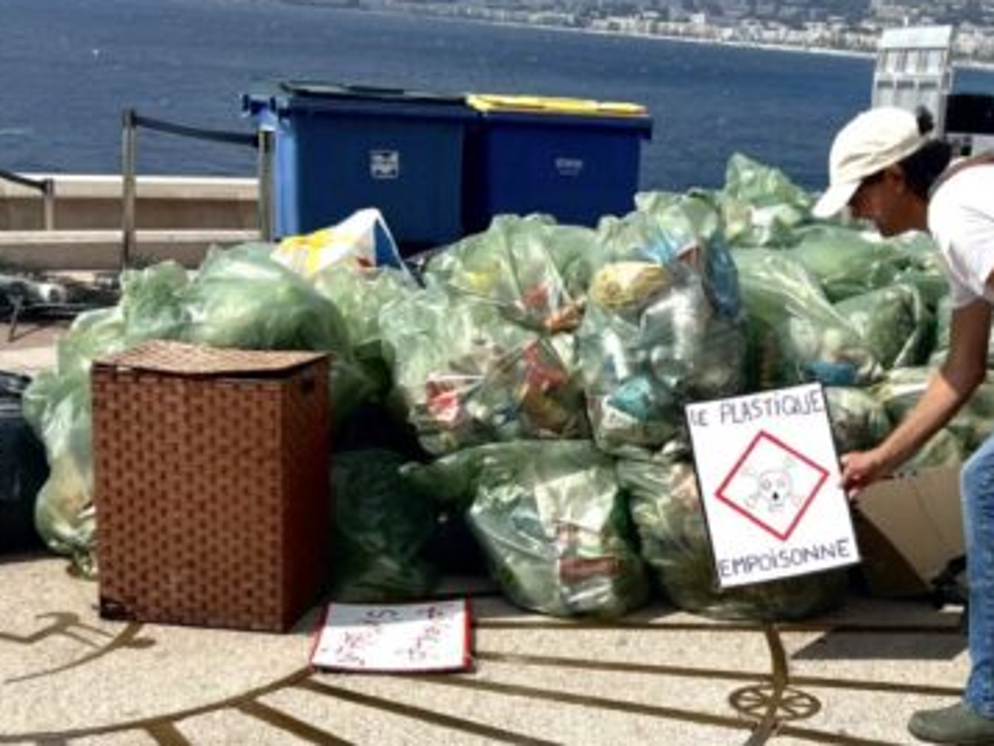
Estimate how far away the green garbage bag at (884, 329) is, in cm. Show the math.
Edges: (865, 291), (918, 361)
Physical span ≈ 29.9 cm
Apparent span = √((918 − 865)² + (361 − 291)²) = 88 px
Focal length ≈ 1570 px
Distance from the camera = focal length × physical span / apparent span = 1570 × 29.9 / 88 = 533.4 cm
